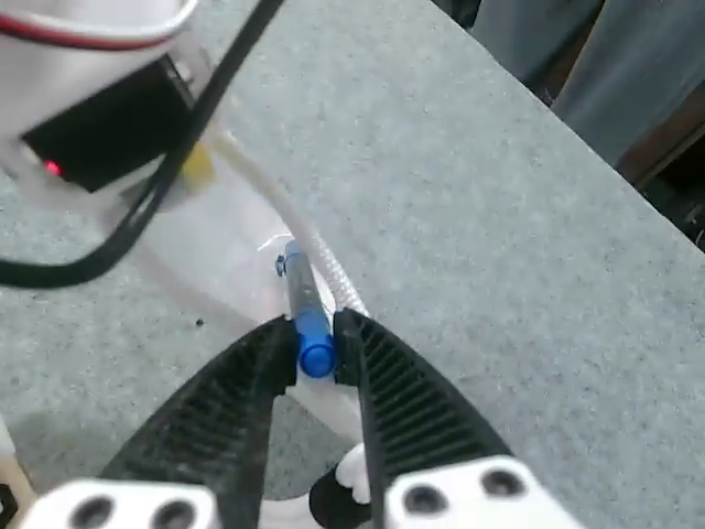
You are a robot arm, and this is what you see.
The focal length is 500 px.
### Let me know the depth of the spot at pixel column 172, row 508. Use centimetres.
Roughly 7.3 centimetres.

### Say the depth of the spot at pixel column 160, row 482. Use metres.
Roughly 0.078 metres.

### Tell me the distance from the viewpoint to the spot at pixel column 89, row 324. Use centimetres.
Roughly 28.5 centimetres.

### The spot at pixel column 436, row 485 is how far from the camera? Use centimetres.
Roughly 7.7 centimetres.

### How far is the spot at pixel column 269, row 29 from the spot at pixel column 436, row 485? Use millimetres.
Roughly 420 millimetres.

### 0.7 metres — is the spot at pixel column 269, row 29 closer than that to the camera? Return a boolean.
True

